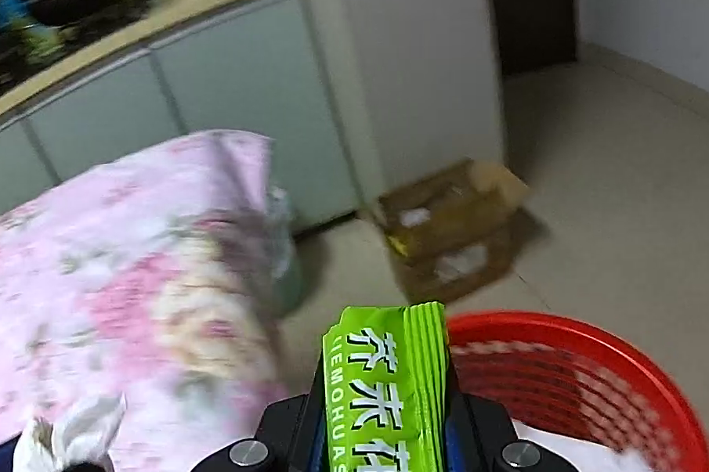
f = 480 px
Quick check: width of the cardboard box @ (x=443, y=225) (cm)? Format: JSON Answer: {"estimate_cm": 31.4}
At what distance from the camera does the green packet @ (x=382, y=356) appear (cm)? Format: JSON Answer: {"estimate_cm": 9.3}
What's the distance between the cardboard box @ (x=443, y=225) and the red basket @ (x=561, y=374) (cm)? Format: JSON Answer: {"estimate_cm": 77.0}
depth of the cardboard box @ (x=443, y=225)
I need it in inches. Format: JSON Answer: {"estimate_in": 40.0}
